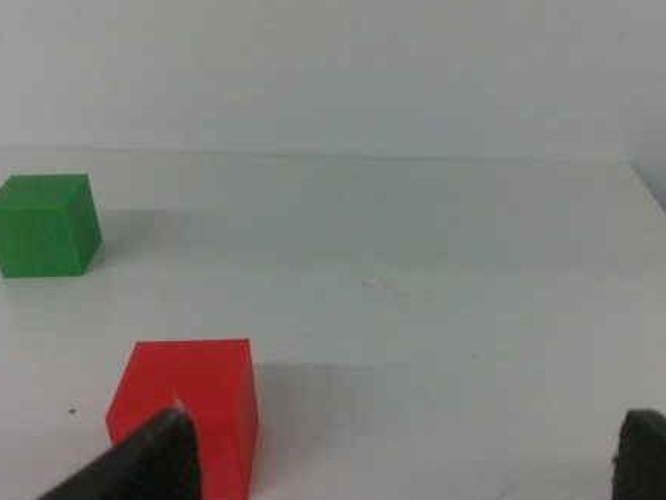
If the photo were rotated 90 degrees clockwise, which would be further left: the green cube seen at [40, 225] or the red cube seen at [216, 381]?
the red cube
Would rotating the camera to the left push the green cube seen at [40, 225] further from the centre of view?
no
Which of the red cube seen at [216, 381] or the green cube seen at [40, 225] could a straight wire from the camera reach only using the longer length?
the green cube
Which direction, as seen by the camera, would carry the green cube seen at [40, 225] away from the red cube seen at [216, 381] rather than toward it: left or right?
left
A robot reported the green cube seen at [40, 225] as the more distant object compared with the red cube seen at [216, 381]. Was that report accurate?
yes
